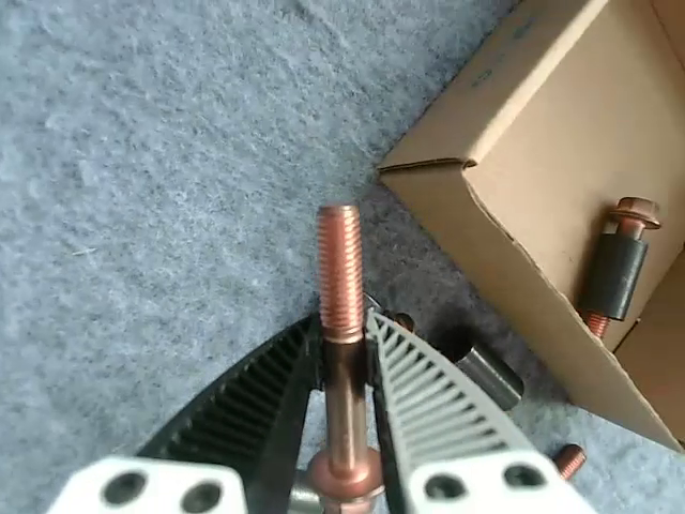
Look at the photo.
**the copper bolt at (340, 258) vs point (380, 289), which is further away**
point (380, 289)

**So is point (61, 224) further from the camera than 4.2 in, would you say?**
yes

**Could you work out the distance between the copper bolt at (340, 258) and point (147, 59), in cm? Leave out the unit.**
9

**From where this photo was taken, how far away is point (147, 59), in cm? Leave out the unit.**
14

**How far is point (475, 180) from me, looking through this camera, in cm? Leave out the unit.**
19

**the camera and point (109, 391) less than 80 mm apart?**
no

